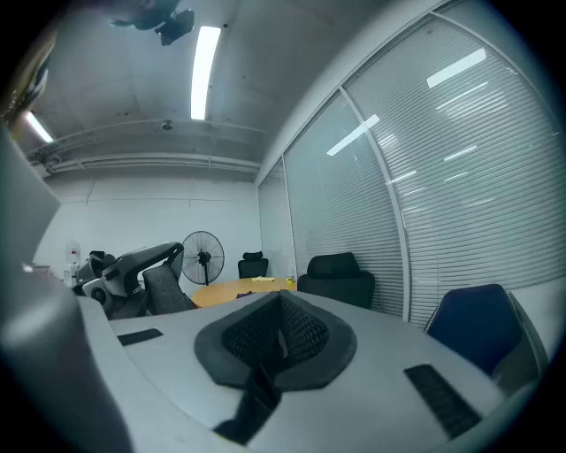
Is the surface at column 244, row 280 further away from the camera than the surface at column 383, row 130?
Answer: Yes
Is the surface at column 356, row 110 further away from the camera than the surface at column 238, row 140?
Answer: No
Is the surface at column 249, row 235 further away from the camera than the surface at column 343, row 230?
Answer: Yes
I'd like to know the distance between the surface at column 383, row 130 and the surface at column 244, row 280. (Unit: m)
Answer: About 1.942 meters
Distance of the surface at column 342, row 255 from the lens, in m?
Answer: About 0.894 meters
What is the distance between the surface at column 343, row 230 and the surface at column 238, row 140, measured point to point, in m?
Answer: About 2.587 meters
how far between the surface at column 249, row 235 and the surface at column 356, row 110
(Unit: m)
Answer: About 2.420 meters
